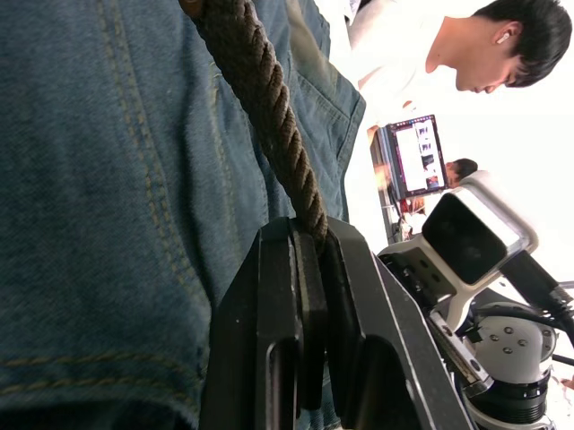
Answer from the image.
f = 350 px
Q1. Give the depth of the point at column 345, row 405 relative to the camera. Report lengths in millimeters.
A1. About 62 millimeters.

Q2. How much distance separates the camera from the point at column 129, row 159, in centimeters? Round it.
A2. About 11 centimeters.

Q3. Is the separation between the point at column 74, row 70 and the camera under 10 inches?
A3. Yes.

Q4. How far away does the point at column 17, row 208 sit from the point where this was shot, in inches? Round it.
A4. About 3 inches.

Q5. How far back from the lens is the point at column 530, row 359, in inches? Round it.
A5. About 9 inches.

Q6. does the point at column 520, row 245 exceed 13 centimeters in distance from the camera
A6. Yes.

